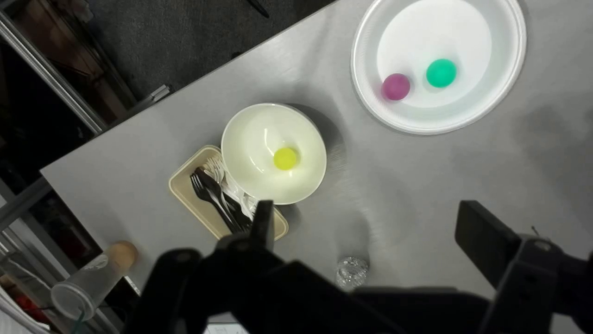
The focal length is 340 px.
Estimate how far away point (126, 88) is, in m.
1.525
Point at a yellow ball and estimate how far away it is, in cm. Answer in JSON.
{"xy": [285, 158], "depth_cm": 58.4}
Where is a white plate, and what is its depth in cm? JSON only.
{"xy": [417, 124], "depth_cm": 52.7}
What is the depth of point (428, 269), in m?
0.653
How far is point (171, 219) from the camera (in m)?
0.763
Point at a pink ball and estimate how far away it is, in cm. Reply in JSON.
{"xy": [396, 86], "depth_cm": 49.6}
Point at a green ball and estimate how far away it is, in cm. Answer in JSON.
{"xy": [441, 73], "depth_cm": 47.2}
